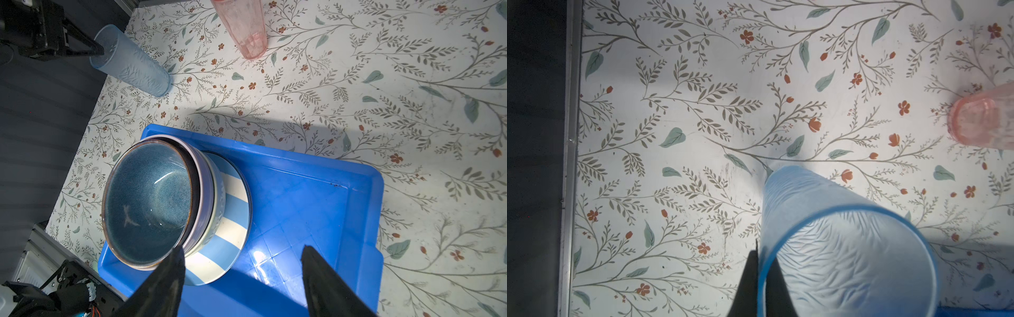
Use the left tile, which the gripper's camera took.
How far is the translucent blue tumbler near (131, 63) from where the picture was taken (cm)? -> 36.8
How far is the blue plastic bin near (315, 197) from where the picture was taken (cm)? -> 28.5
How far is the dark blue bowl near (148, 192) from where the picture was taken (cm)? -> 27.8
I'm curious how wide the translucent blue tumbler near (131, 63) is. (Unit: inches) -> 3.1
